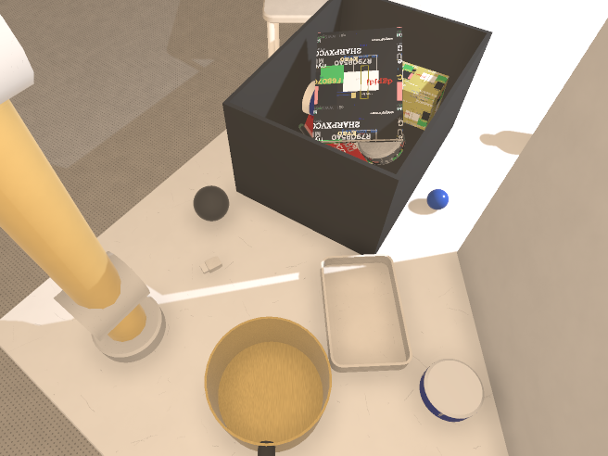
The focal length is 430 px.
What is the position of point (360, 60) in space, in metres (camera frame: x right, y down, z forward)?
(0.097, -0.295, 0.783)

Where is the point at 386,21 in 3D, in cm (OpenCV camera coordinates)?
(16.1, -40.5, 87.8)

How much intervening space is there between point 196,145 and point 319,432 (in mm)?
1493

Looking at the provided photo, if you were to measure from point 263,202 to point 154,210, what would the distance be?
0.21m

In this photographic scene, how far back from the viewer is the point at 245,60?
2.20 meters

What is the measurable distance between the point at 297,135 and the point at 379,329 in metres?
0.34

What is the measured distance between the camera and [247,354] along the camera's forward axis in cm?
67.6

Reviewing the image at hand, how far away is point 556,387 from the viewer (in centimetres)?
51.0

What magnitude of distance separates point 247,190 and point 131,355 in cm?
36.6

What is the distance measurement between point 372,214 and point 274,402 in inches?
12.73

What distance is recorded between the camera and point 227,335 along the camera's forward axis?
1.975 feet

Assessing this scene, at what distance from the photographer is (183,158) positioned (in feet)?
5.99

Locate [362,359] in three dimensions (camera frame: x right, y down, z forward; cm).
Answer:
(9.2, 20.6, 68.1)

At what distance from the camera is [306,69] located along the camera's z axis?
2.901 feet

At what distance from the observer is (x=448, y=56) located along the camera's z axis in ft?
2.84

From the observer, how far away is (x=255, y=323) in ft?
2.04

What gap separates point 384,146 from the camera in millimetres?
819

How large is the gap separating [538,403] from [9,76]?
63.1cm
